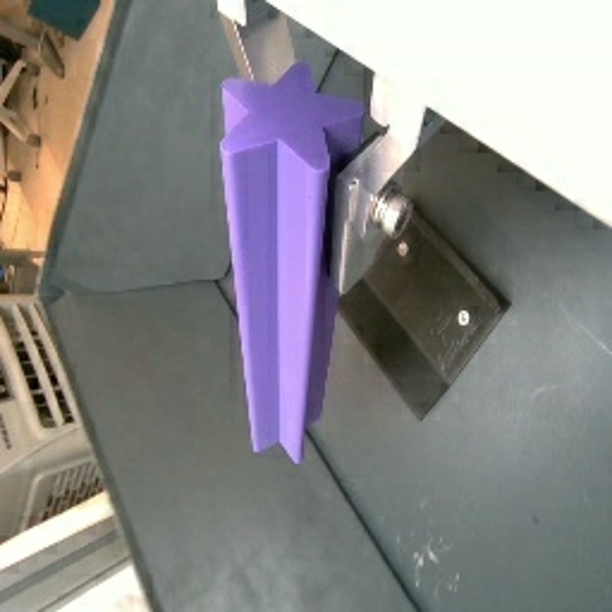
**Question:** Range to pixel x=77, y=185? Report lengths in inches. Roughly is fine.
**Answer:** 18 inches

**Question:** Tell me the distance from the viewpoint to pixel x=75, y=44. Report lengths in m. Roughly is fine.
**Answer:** 2.04 meters

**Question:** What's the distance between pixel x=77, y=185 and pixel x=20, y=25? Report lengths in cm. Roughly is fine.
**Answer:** 249 centimeters

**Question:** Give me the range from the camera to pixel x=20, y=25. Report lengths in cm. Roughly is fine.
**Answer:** 220 centimeters

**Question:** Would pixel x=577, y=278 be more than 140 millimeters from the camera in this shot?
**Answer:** Yes

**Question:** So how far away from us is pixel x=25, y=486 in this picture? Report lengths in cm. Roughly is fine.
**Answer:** 80 centimeters

